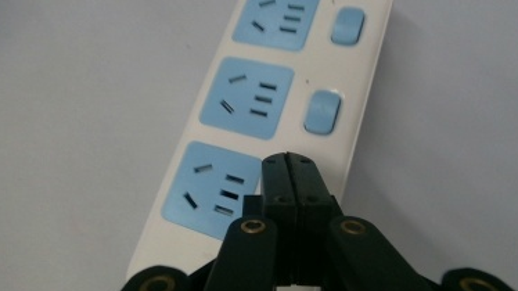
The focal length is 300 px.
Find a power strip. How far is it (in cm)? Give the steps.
Location: (281, 100)
Endpoints: (194, 107), (348, 167)
Size in the image = √((348 - 194)² + (167 - 107)²) = 165 px
Real size ≈ 6.8 cm
Distance = focal length · real size / size in the image = 300 · 6.8 / 165 = 12.4 cm
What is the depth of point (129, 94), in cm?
17.8
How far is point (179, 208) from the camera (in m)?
0.12
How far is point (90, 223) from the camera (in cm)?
15.7
